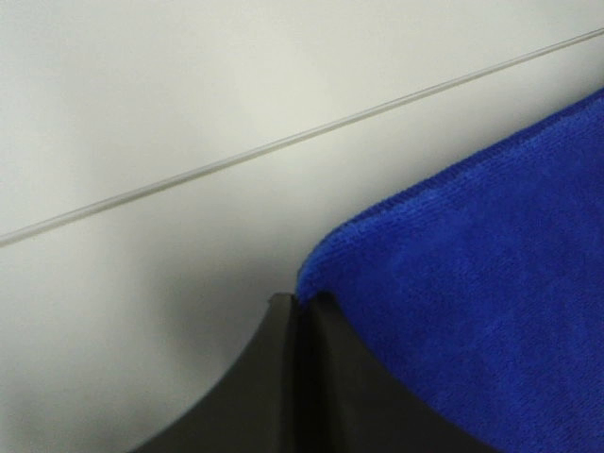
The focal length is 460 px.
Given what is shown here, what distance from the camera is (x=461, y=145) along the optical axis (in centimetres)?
23.2

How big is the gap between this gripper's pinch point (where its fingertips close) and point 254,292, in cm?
6.8

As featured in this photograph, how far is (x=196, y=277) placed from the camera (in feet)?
0.60

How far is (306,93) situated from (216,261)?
9.6 centimetres

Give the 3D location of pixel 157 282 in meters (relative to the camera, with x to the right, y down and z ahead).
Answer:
(-0.055, 0.030, 0.180)

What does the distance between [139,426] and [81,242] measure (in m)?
0.07

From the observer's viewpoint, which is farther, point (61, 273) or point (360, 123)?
point (360, 123)

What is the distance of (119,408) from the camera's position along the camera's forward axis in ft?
0.53

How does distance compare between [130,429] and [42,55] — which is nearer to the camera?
[130,429]

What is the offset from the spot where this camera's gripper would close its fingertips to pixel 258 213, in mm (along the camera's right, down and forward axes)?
(-18, -28, 78)

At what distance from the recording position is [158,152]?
203 mm

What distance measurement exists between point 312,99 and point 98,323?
137 mm

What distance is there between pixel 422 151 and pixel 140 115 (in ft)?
0.43

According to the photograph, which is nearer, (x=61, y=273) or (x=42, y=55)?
(x=61, y=273)

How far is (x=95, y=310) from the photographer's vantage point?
0.567 ft

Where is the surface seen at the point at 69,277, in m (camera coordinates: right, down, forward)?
(-0.086, 0.027, 0.176)

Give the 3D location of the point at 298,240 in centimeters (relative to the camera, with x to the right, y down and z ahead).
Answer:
(-0.1, 1.5, 19.7)

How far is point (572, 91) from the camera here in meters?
0.26

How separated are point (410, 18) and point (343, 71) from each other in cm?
5.8

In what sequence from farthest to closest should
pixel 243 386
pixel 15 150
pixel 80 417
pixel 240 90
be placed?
pixel 240 90, pixel 15 150, pixel 80 417, pixel 243 386

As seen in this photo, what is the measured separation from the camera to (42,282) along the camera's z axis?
0.17m

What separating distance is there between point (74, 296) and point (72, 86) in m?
0.09

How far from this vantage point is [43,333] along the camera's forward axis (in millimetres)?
167

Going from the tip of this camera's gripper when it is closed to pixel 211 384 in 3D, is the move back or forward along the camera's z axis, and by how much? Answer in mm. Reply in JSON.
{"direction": "forward", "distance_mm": 49}

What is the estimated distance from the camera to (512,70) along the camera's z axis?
260mm

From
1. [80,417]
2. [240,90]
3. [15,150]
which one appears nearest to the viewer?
[80,417]

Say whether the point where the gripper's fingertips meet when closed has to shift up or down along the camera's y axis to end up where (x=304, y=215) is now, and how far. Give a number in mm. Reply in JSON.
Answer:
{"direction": "up", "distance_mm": 27}
